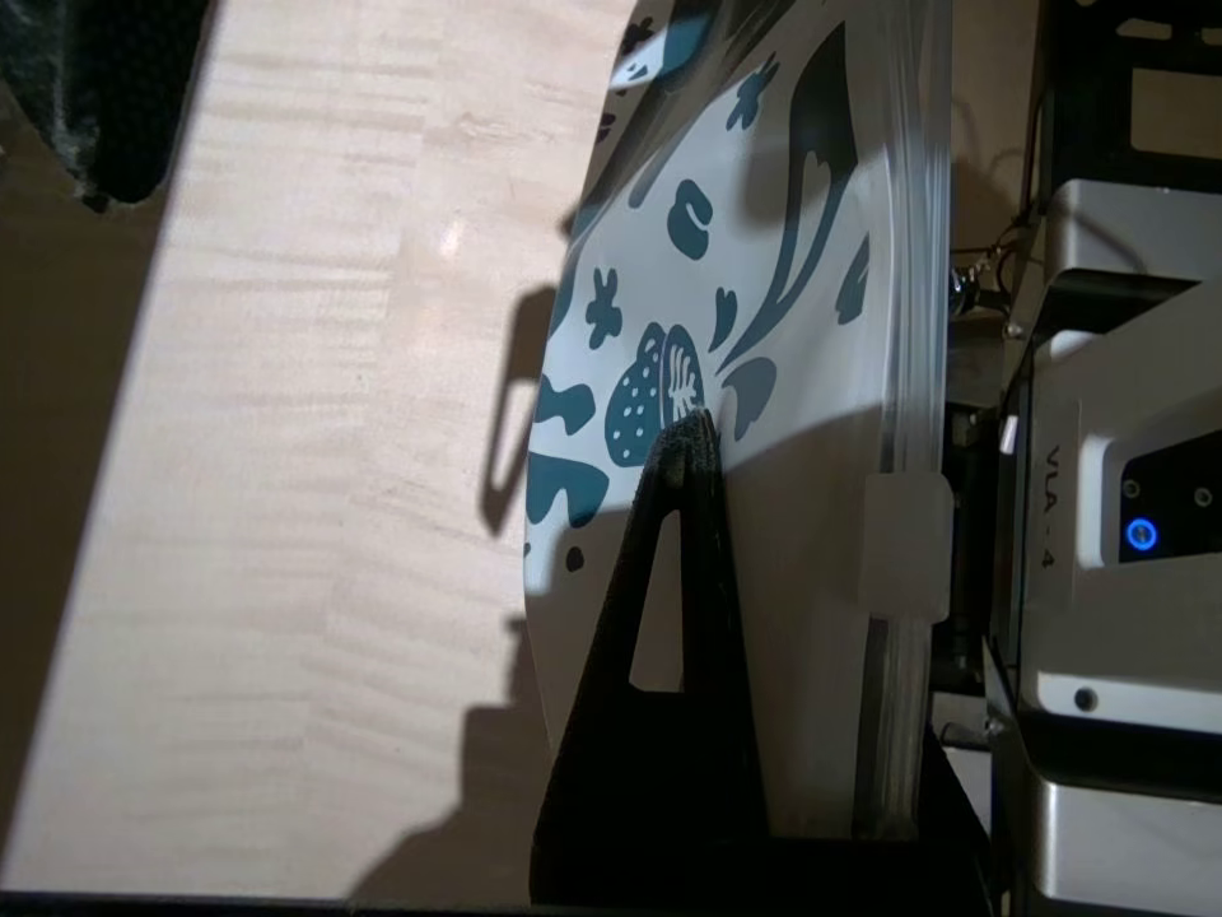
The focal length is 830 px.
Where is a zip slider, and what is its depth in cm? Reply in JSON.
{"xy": [908, 549], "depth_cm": 6.9}
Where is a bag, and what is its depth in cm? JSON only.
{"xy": [721, 256], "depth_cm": 12.1}
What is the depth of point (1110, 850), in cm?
38.4
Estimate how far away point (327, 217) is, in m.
0.274
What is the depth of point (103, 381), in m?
0.261
